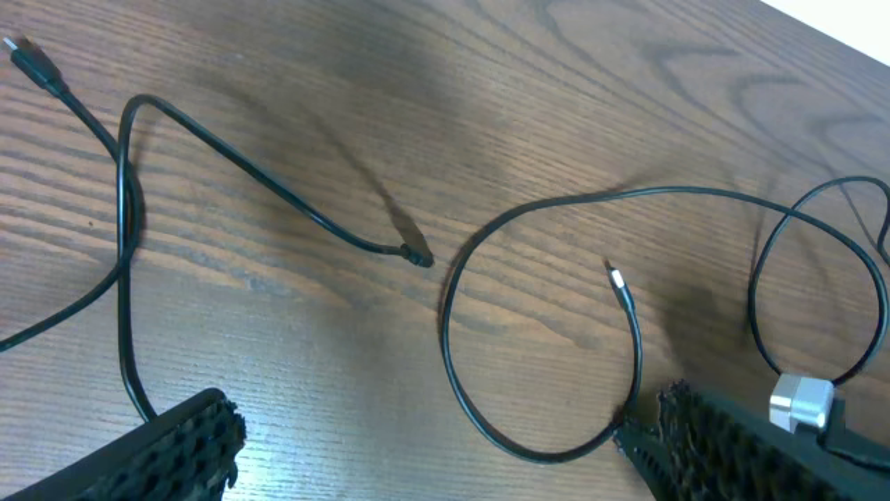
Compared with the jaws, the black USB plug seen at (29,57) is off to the left.
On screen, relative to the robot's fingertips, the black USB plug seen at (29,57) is higher.
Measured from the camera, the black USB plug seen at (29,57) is 23.0 cm away.
